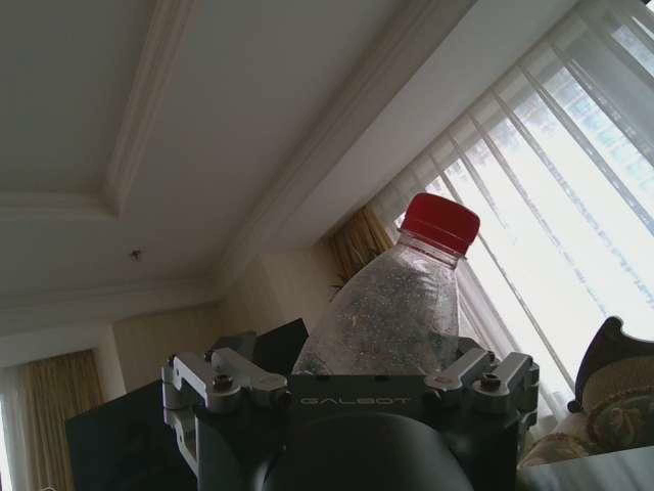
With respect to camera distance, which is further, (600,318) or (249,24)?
(600,318)

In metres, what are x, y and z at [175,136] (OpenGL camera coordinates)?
(-0.717, 0.542, -1.941)

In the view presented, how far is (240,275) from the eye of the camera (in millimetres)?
3196

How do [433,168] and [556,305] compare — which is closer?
[556,305]

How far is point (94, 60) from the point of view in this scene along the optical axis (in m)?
1.579

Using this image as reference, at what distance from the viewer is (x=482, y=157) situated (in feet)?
8.446

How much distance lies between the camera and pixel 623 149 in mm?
2027

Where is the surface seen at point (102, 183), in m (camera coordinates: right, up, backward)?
(-1.219, 0.356, -2.203)

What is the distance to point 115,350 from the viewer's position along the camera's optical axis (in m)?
2.903

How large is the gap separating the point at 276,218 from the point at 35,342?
192.1 cm

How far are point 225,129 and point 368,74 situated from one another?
2.606 ft

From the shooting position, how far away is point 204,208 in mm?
2609

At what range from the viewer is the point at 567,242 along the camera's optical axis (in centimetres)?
223.6

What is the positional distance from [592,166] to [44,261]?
10.342 feet

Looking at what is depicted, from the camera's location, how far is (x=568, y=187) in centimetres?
221.9

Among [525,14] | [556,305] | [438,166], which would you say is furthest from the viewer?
[438,166]

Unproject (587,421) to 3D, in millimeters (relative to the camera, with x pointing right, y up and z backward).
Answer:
(1005, -662, -1507)

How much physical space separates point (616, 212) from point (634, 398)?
1.073m

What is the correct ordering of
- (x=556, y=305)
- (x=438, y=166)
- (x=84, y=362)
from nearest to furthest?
(x=556, y=305)
(x=438, y=166)
(x=84, y=362)

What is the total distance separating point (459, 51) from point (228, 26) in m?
1.099

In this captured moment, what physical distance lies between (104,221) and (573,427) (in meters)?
2.483

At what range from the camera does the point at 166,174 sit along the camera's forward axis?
215.0cm

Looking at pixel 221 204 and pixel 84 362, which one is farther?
pixel 84 362
